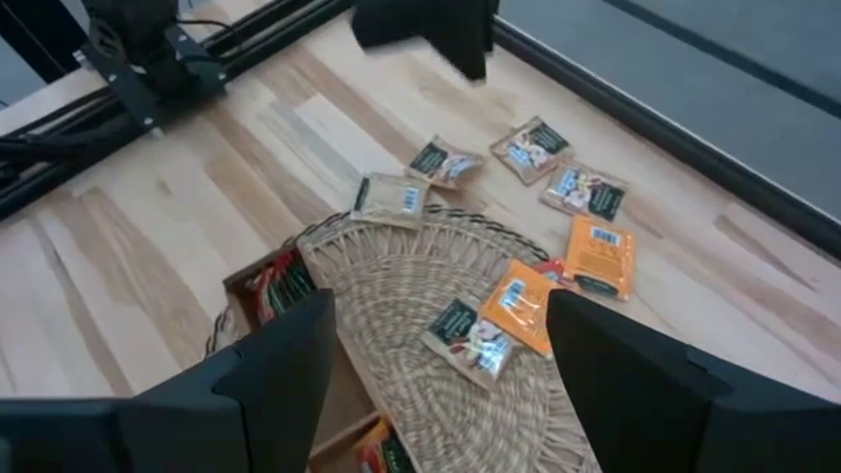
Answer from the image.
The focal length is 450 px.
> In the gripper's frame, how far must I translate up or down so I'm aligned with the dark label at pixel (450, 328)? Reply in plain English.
For the arm to point straight at the dark label at pixel (450, 328), its up/down shift in the gripper's frame is 0.179 m down.
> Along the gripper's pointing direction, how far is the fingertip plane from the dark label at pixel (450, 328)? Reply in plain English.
Approx. 0.260 m.
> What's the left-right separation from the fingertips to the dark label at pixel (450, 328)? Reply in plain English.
Roughly 0.037 m right for the dark label at pixel (450, 328).
